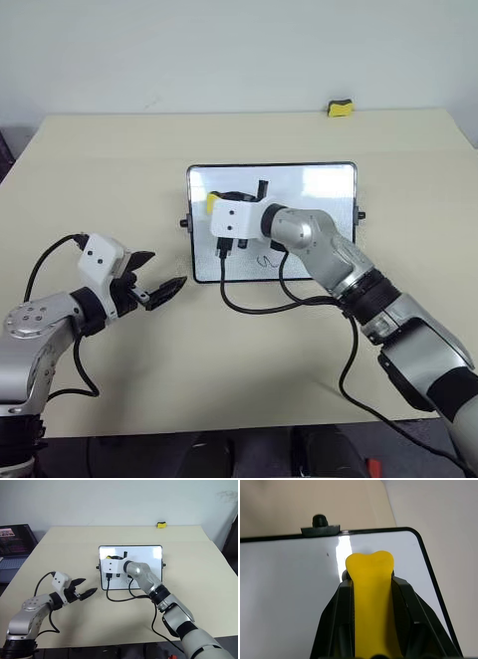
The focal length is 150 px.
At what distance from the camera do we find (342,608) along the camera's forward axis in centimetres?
6.9

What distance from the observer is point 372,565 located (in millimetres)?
98

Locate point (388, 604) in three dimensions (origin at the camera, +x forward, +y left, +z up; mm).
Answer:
(87, -19, -21)

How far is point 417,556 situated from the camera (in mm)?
124

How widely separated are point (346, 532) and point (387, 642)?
8.4 cm

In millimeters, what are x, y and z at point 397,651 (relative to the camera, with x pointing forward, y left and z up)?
(81, -22, -46)

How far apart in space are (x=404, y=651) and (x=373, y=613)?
0.082 feet

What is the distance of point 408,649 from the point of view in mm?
69

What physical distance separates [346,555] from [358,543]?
1.4 centimetres

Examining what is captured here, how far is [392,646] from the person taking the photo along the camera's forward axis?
82 mm

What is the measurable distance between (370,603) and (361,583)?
0.53 inches

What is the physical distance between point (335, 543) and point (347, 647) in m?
0.08

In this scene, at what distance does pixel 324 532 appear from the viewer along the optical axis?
0.11 m

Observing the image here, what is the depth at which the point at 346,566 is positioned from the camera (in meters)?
0.10

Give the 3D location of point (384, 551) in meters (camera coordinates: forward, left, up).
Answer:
(0.108, -0.020, 0.013)

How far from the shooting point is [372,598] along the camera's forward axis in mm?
89

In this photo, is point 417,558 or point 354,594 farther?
point 417,558

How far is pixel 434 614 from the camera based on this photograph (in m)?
0.07

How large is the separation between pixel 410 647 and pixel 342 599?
0.04m

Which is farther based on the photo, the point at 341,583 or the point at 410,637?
the point at 341,583

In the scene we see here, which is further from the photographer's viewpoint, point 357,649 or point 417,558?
point 417,558
